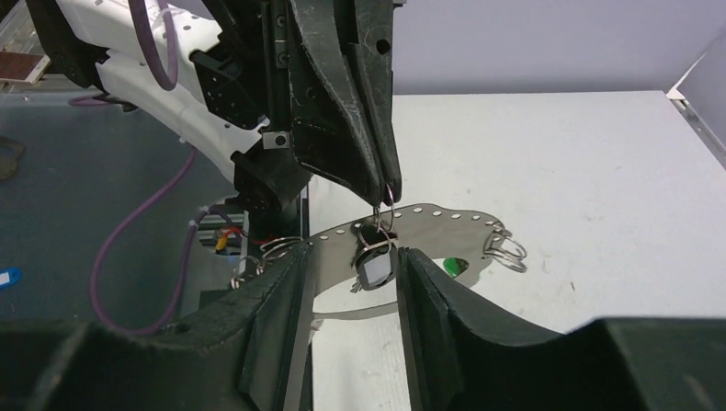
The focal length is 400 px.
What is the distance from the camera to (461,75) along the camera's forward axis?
0.738m

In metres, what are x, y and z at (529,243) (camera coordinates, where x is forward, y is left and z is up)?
(0.564, -0.237, -0.053)

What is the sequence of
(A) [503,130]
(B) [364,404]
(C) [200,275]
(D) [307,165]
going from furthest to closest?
(A) [503,130], (C) [200,275], (B) [364,404], (D) [307,165]

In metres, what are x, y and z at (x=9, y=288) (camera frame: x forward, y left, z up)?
(0.484, 0.434, -0.102)

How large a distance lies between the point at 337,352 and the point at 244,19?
0.356 meters

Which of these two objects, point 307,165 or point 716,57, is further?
point 716,57

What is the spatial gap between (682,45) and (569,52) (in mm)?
215

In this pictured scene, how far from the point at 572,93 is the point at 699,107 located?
24.6 cm

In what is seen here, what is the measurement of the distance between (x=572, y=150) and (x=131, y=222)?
2.299 feet

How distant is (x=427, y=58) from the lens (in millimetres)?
701

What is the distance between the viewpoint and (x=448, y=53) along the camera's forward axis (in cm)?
69.5

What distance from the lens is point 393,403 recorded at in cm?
43.3

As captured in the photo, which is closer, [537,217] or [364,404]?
[364,404]

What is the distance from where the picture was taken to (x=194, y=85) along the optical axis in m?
0.355

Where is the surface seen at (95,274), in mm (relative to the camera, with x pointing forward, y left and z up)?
(498, 338, -87)

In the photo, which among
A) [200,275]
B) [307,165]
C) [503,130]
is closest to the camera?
[307,165]

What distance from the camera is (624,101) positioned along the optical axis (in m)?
0.765

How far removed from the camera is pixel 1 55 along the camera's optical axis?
2.410ft

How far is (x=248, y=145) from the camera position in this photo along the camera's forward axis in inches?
17.21

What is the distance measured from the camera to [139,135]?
64.3cm

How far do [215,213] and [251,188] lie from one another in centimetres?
14.4

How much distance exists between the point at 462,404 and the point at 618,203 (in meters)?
0.670
